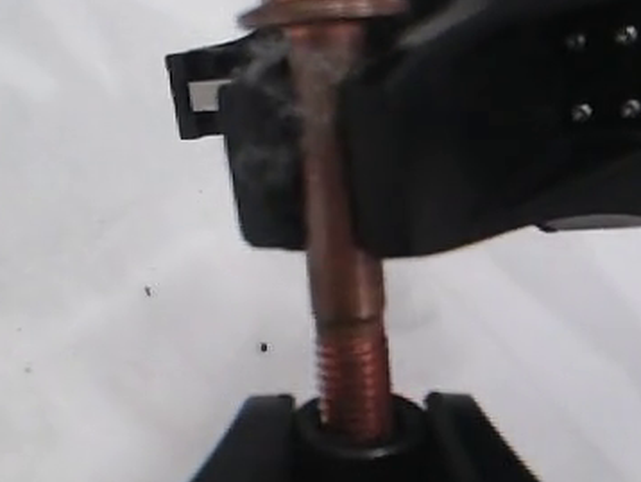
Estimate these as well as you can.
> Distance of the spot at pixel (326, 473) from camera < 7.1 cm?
no
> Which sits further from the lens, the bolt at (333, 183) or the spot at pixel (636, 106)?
spot at pixel (636, 106)
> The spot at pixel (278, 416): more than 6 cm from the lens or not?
yes
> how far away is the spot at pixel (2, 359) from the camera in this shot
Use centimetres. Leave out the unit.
24.8
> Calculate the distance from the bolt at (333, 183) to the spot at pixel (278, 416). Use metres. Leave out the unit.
0.029
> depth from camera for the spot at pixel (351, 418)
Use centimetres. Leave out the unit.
10.3
